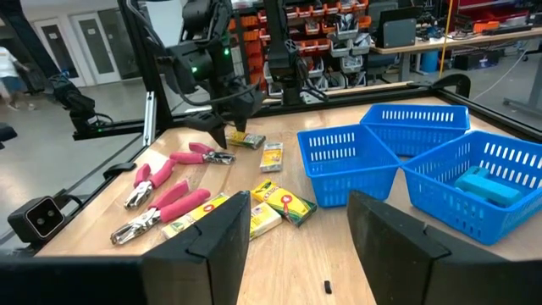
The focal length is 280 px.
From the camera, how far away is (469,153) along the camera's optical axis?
37.4 centimetres

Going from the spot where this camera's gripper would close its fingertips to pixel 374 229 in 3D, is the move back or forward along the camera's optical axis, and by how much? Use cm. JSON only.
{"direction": "back", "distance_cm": 2.7}

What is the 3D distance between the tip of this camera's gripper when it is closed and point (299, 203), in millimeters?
242

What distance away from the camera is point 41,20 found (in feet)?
13.503

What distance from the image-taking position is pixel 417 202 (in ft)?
1.059

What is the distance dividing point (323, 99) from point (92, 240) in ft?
1.966

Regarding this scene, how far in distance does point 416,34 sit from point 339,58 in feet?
2.513

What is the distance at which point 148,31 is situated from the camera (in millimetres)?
699

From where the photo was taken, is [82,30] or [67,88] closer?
[67,88]

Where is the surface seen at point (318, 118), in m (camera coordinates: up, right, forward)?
(0.089, 0.110, 0.684)

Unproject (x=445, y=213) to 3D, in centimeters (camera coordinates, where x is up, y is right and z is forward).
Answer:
(-6.4, 18.3, 29.2)

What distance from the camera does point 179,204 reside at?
0.387 metres

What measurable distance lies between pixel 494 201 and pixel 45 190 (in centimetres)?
309.5

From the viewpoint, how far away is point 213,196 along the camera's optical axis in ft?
1.393

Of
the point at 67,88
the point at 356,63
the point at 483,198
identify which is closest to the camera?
the point at 483,198

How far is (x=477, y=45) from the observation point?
245.4cm

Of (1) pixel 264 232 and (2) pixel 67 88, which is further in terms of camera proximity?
(2) pixel 67 88

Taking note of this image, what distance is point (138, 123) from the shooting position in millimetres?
835

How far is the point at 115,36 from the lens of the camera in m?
4.420

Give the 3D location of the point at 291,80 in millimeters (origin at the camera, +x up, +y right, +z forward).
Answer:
(193, 44, 716)

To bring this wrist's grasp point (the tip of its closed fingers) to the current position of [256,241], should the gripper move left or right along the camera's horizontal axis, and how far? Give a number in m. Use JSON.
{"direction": "left", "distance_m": 0.033}

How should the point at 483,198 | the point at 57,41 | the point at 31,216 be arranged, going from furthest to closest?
the point at 57,41, the point at 31,216, the point at 483,198

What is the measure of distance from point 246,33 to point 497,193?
3.269m

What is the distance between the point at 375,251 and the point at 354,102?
0.704 meters

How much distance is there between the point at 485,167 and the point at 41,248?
0.614 metres

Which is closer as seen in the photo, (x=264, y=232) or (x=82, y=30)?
(x=264, y=232)

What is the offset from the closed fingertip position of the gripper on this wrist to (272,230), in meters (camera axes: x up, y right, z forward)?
(-0.075, -0.014, 0.227)
